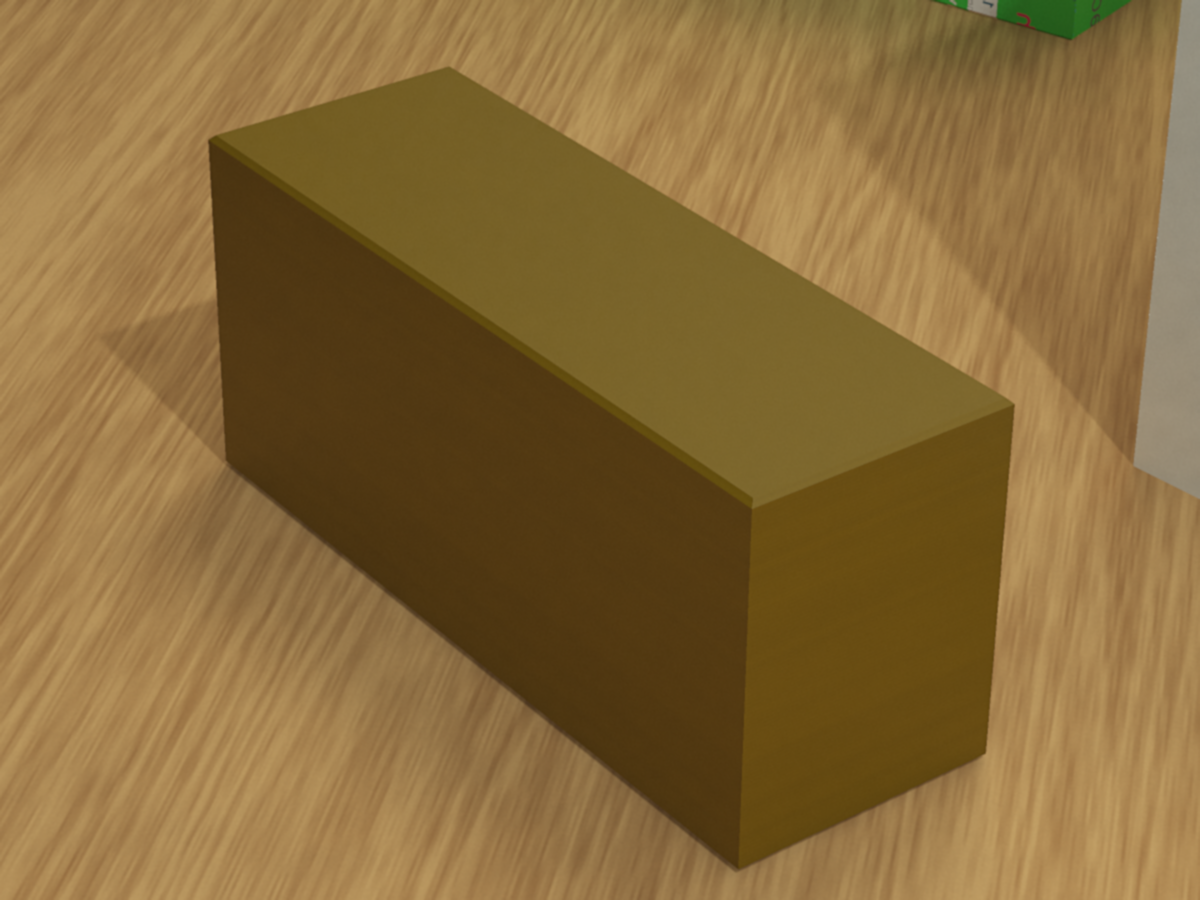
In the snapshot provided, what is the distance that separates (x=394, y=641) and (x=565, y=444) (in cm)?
6.2

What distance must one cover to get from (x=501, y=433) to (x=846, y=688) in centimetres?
6.3

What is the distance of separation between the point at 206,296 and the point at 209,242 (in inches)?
0.84

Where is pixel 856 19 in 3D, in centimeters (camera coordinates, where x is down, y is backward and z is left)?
(-9.2, -73.1, -5.5)

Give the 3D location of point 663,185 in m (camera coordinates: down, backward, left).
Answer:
(-0.051, -0.661, -0.012)

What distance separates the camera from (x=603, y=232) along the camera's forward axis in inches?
20.11

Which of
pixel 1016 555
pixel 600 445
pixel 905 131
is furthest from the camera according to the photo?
pixel 905 131

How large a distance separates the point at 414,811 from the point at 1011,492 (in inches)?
5.11

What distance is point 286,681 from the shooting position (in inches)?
20.31

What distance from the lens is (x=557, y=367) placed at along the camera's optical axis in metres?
0.48

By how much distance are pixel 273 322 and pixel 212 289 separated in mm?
86

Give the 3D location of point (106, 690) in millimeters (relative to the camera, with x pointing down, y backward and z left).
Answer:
(36, -513, 74)

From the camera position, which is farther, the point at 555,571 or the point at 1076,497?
the point at 1076,497

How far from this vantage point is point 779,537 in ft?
1.48

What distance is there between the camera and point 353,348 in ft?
1.71

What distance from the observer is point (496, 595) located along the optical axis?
0.51 meters

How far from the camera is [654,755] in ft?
1.59

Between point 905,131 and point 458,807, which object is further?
point 905,131

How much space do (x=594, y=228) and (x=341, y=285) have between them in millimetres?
40

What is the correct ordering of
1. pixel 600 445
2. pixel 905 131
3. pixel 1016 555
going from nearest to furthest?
pixel 600 445 < pixel 1016 555 < pixel 905 131

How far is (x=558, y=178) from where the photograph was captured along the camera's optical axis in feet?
1.73

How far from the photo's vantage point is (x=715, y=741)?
1.543 feet

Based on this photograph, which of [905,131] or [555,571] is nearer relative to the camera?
[555,571]
